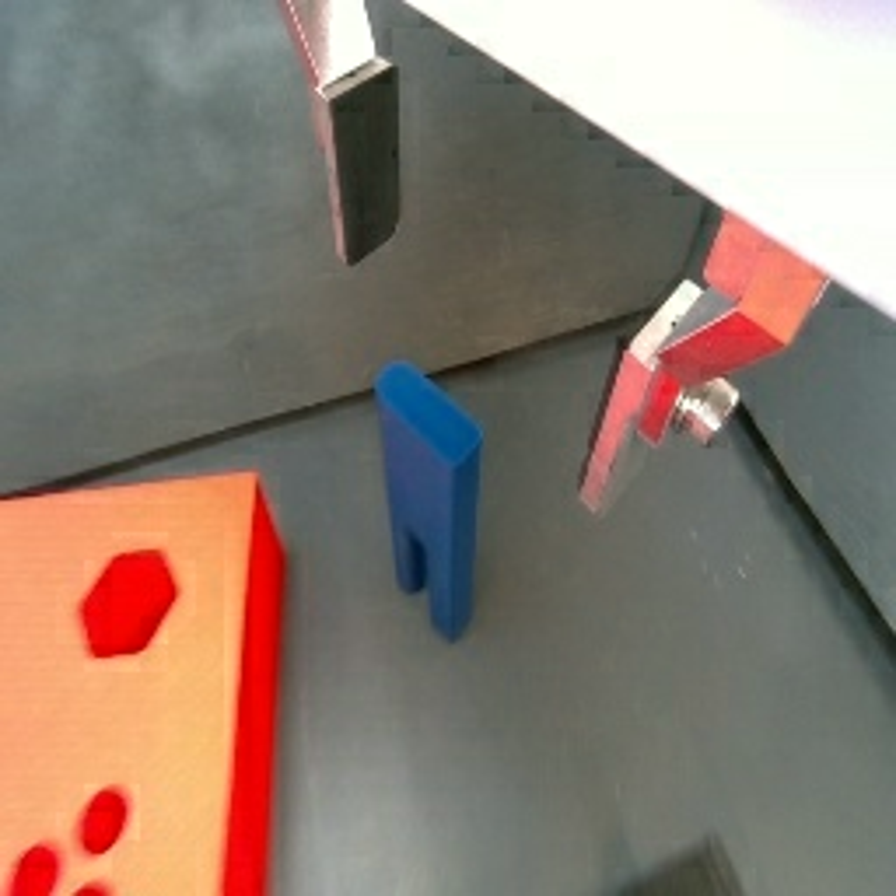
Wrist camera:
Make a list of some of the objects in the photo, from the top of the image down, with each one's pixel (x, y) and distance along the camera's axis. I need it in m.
1. blue plastic block: [432, 449], 0.171 m
2. red box with holes: [141, 624], 0.234 m

